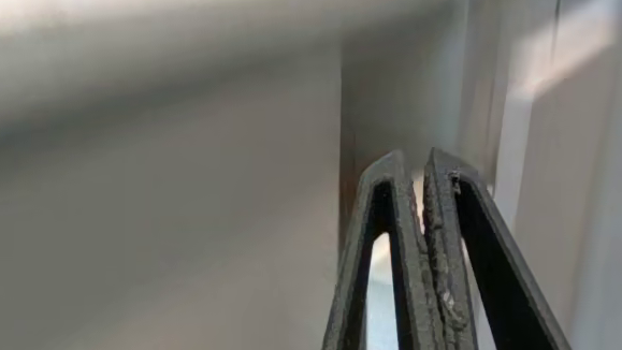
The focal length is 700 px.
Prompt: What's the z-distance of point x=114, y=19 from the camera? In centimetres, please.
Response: About 36.4 cm from the camera.

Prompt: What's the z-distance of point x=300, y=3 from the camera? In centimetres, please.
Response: About 49.1 cm from the camera.

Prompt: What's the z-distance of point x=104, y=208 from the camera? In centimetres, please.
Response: About 39.1 cm from the camera.

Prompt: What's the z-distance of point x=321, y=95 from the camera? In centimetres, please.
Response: About 54.5 cm from the camera.

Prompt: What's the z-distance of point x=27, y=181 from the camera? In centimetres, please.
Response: About 34.9 cm from the camera.

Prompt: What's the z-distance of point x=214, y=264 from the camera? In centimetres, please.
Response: About 48.1 cm from the camera.

